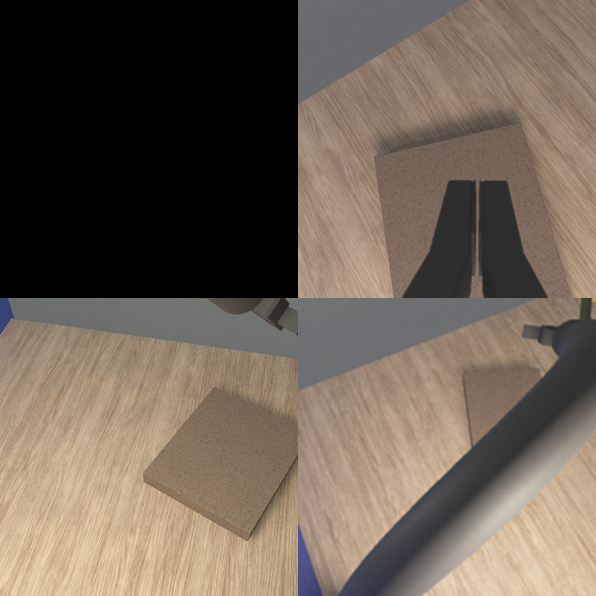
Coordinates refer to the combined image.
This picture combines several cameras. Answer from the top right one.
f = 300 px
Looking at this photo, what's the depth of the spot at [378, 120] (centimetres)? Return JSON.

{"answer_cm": 45.7}

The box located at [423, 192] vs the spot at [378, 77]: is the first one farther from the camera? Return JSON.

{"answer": false}

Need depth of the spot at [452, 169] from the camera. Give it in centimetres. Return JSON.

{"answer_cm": 39.3}

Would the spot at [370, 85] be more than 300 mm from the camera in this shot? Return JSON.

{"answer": true}

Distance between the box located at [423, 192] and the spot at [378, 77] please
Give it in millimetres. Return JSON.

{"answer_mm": 203}

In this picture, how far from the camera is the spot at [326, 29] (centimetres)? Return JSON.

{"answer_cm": 152.0}

